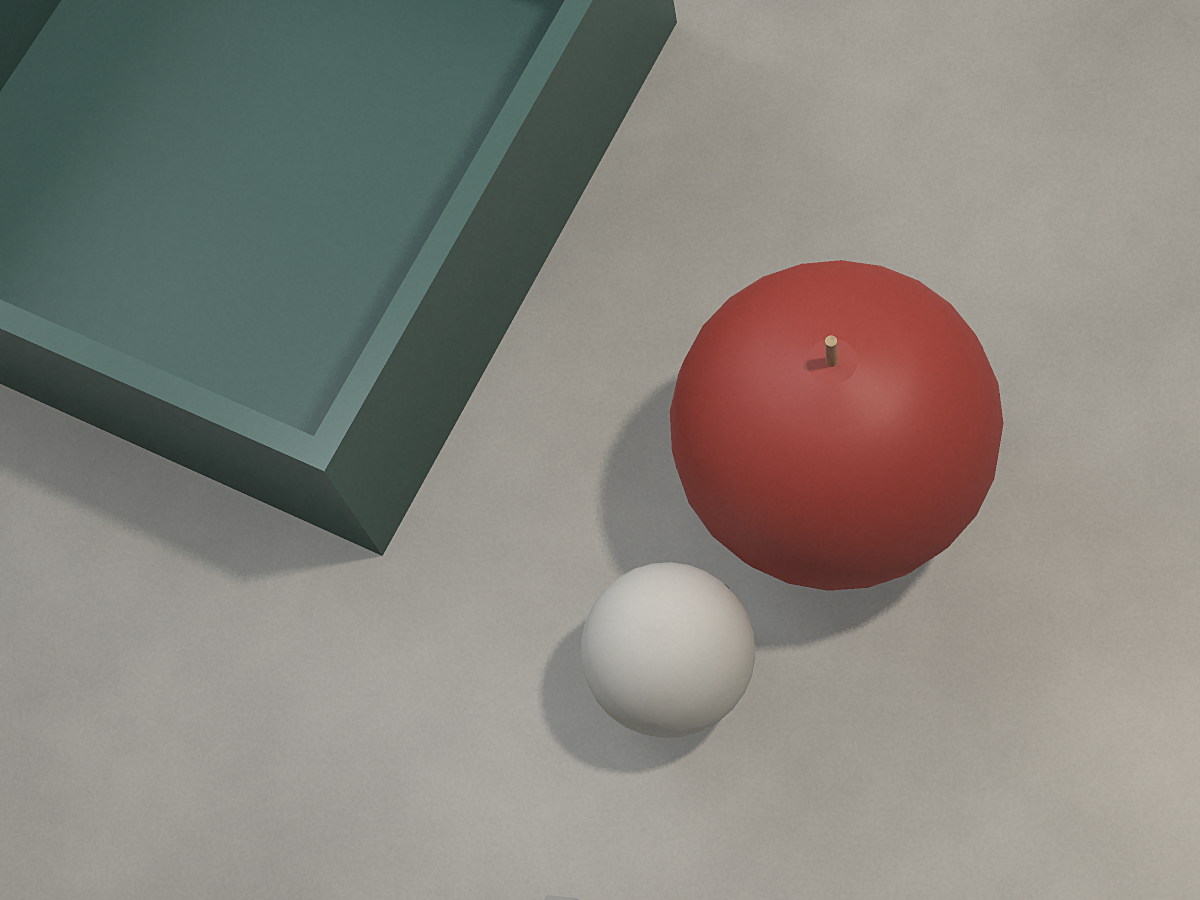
Q1. Need the closer of the ball located at x=667, y=650 and the spot at pixel x=118, y=4 to the camera.
1) the ball located at x=667, y=650
2) the spot at pixel x=118, y=4
A1. 1

Q2. Using depth, how far is the ball located at x=667, y=650 from the spot at pixel x=314, y=271?
1) 10 centimeters
2) 25 centimeters
3) 16 centimeters
4) 6 centimeters
A2. 3

Q3. Find the distance between the spot at pixel x=365, y=251 and the camera.
1) 52 centimeters
2) 26 centimeters
3) 37 centimeters
4) 18 centimeters
A3. 1

Q4. Camera-to-spot at pixel x=955, y=281 range?
1) 108 centimeters
2) 50 centimeters
A4. 2

Q5. Next, the distance between the spot at pixel x=108, y=503 and the spot at pixel x=955, y=281.
1) 98 centimeters
2) 37 centimeters
3) 60 centimeters
4) 22 centimeters
A5. 4

Q6. i need the depth for the spot at pixel x=764, y=802
1) 88 centimeters
2) 46 centimeters
A6. 2

Q7. What's the z-distance of the spot at pixel x=108, y=503 from the camera?
1) 86 centimeters
2) 51 centimeters
A7. 2

